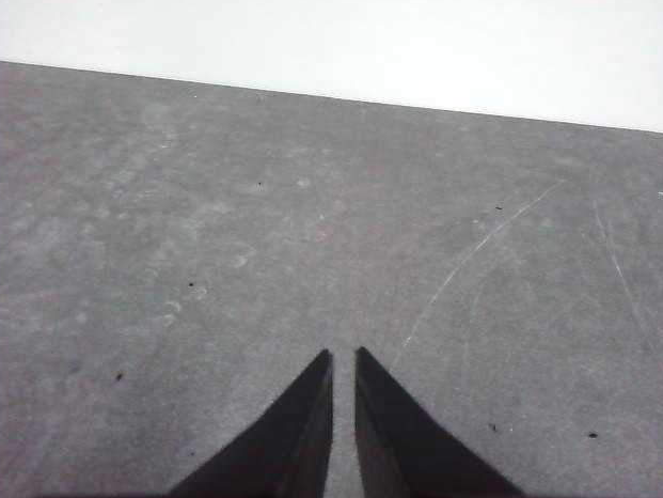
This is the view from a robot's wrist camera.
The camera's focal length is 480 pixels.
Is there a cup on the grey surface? No, there is no cup.
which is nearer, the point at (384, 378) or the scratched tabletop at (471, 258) It looks like the point at (384, 378) is nearer.
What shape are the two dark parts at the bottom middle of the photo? They are pointed wedges, each narrowing to a tip at the top.
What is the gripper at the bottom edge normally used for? It is used to grasp and hold objects.
